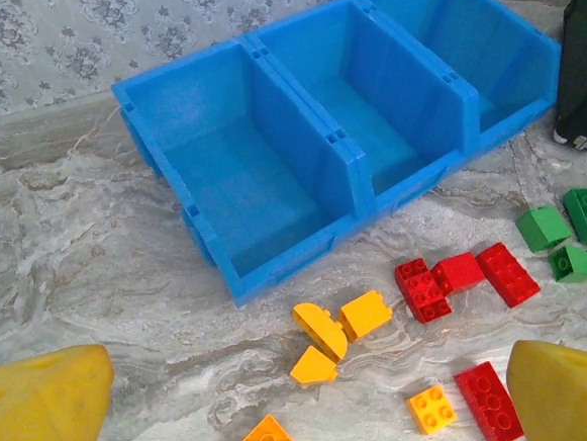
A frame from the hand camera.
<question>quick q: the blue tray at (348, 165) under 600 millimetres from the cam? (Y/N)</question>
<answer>Y</answer>
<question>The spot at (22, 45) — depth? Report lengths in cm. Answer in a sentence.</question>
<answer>The spot at (22, 45) lies at roughly 47.1 centimetres from the camera.</answer>
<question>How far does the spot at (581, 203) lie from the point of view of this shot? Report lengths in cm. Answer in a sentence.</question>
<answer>The camera sees the spot at (581, 203) at a depth of 45.1 centimetres.</answer>
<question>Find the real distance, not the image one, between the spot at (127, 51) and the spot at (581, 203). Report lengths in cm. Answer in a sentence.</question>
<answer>The actual distance between the spot at (127, 51) and the spot at (581, 203) is close to 59.9 centimetres.</answer>
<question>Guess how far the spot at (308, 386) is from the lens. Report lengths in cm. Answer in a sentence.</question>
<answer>The distance from the camera to the spot at (308, 386) is 37.1 centimetres.</answer>
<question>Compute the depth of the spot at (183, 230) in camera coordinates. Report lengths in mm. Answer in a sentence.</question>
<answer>The spot at (183, 230) has a depth from the camera of 446 millimetres.</answer>
